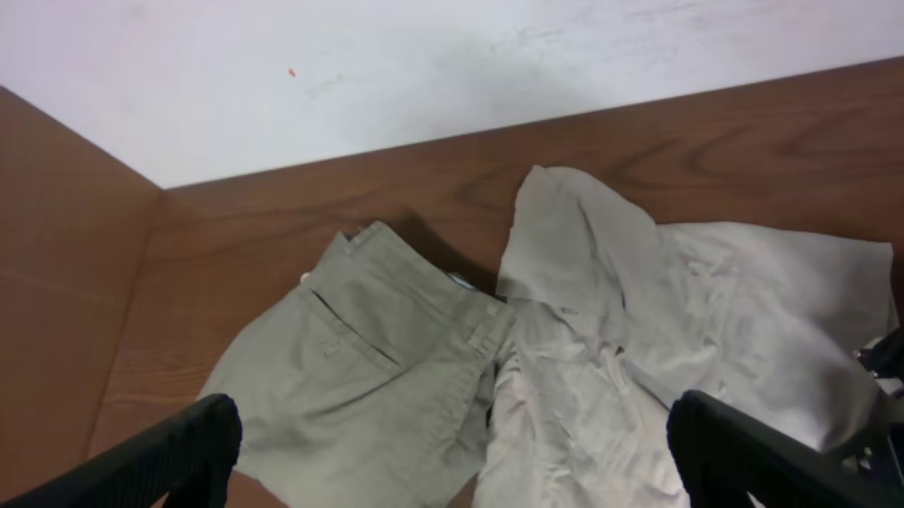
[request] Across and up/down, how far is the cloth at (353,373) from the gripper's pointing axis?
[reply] left by 9.4 centimeters; down by 21.5 centimeters
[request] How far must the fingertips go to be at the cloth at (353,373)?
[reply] 35.2 centimeters
